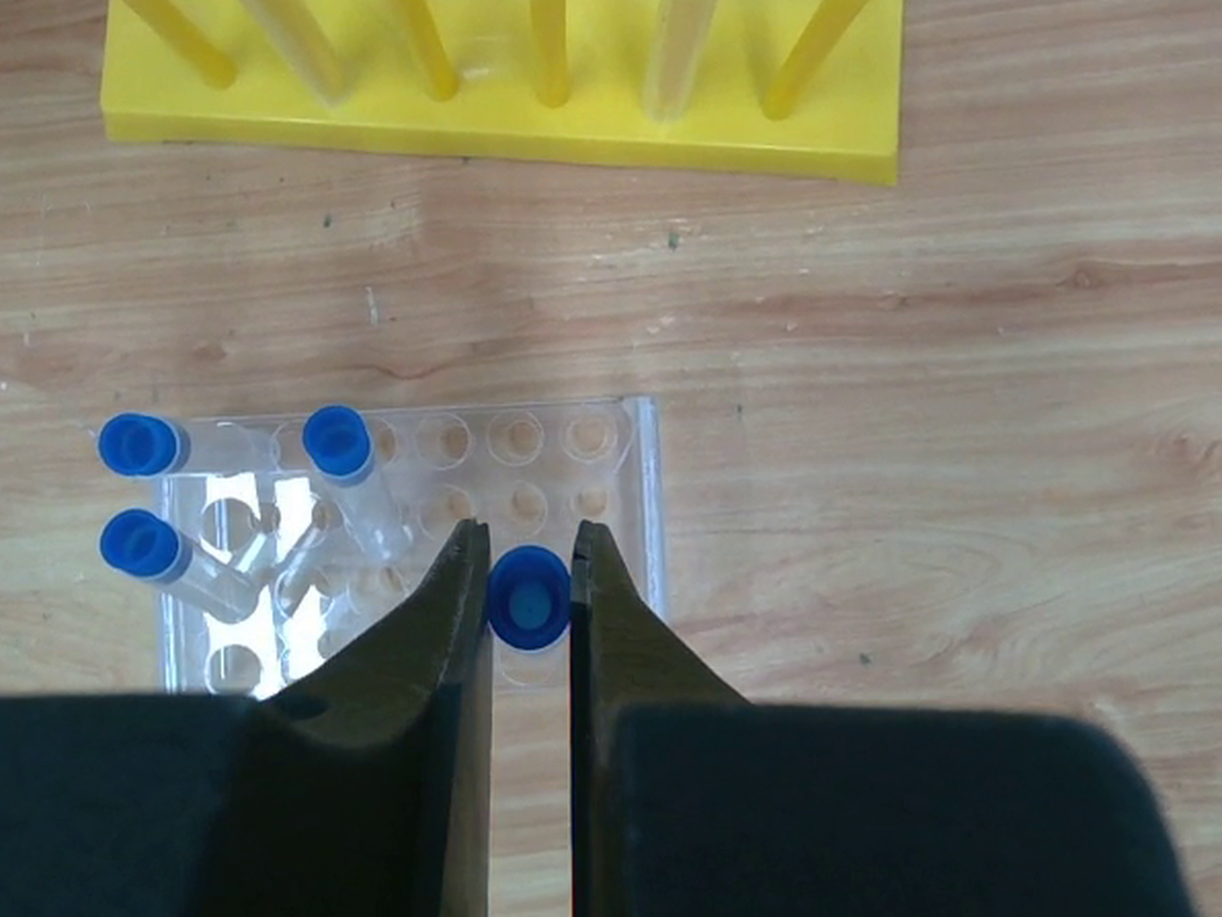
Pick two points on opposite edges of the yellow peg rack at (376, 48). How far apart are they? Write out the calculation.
Real size ≈ 22.7 cm
Edges: (105, 63), (899, 63)
Apparent size = 899 - 105 = 794 px
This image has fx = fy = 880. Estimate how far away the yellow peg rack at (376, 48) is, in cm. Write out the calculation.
Distance from the camera = focal length · real size / apparent size = 880 · 22.7 / 794 = 25.2 cm
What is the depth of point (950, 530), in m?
0.259
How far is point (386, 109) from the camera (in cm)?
25.2
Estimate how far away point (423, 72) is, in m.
0.238
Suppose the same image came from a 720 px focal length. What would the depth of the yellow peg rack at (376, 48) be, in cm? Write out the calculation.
Distance from the camera = focal length · real size / apparent size = 720 · 22.7 / 794 = 20.6 cm
